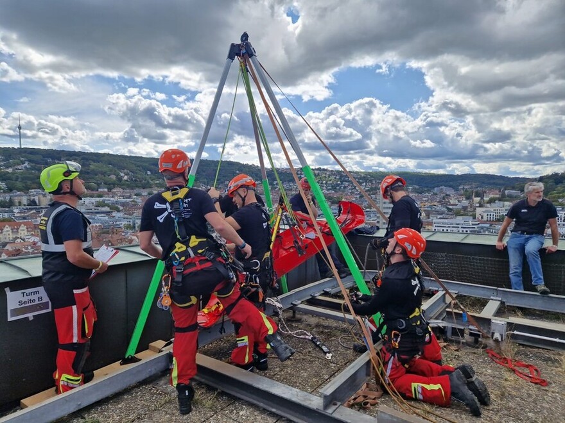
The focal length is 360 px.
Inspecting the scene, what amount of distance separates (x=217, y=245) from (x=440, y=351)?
2.44 m

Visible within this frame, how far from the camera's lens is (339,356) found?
400cm

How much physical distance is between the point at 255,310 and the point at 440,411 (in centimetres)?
179

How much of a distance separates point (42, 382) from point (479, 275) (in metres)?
6.51

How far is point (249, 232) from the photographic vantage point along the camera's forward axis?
3945 millimetres

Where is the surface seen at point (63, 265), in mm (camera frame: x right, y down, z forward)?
(-1938, 475, 3158)

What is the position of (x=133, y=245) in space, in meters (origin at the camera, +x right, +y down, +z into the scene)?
(-2.20, 0.50, 5.27)

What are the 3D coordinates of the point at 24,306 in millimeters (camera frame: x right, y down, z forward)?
(-2363, 868, 3266)

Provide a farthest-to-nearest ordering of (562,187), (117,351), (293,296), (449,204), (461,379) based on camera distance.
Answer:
(449,204), (562,187), (293,296), (117,351), (461,379)

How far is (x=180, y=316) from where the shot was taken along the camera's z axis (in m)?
3.13

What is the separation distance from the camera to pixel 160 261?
3.80 meters

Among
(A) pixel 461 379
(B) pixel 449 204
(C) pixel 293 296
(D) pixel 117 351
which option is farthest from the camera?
(B) pixel 449 204

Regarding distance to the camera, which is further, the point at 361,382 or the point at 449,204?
the point at 449,204

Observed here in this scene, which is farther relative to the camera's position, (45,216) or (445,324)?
(445,324)

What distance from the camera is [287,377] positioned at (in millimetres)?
3543

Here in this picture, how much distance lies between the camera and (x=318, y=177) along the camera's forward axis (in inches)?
185

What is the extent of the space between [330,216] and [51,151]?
10.2 meters

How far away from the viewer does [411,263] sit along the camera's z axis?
132 inches

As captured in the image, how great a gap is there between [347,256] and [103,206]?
366 cm

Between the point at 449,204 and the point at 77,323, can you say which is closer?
the point at 77,323

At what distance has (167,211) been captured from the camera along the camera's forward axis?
3100 mm

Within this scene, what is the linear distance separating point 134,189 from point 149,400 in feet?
17.6

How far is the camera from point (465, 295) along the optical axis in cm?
589
